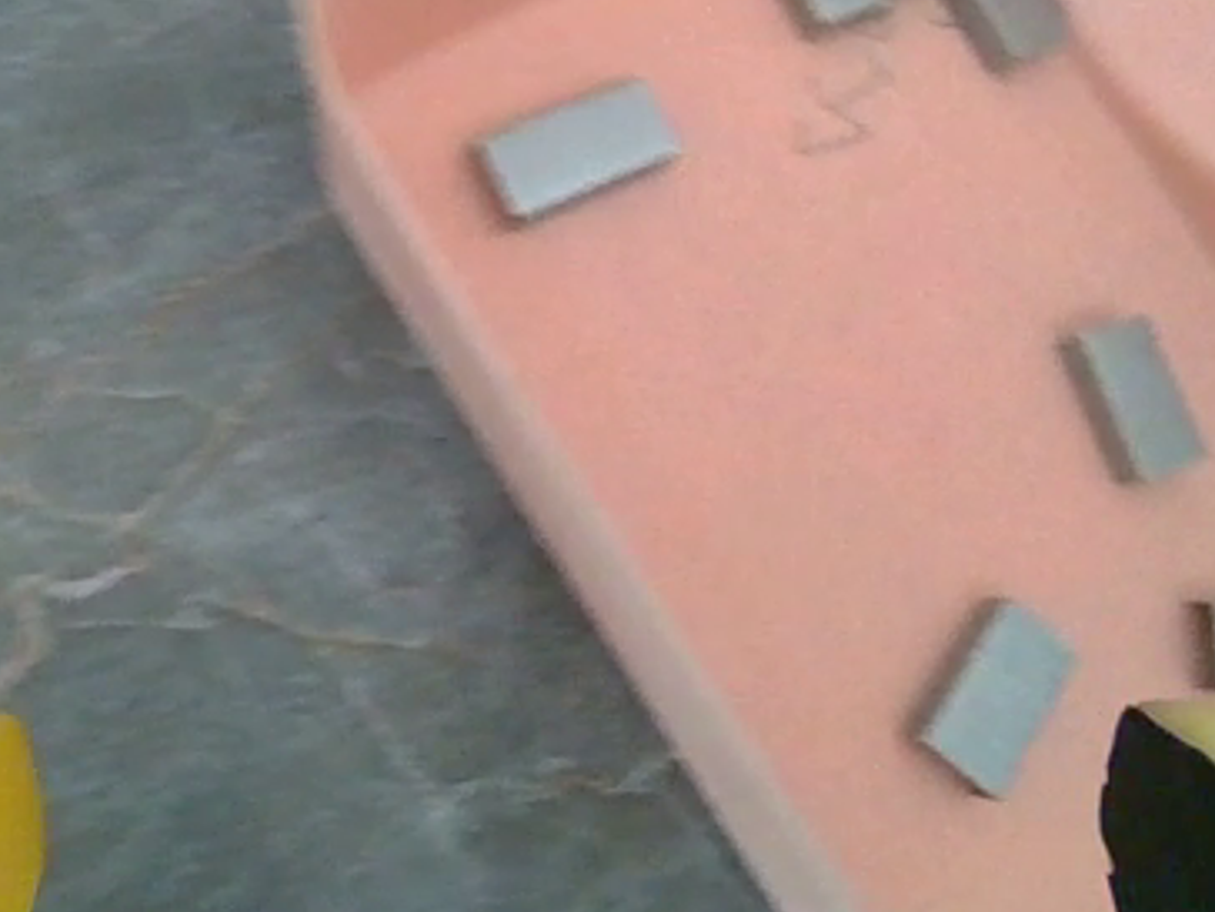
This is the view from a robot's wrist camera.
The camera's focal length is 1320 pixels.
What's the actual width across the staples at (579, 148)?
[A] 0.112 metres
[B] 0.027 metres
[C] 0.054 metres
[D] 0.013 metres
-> D
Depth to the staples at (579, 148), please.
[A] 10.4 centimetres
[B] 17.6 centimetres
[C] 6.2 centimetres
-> B
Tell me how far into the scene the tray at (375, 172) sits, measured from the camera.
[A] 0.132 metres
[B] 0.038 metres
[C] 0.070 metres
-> A
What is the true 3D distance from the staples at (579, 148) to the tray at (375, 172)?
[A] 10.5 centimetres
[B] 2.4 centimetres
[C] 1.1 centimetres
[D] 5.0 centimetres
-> D
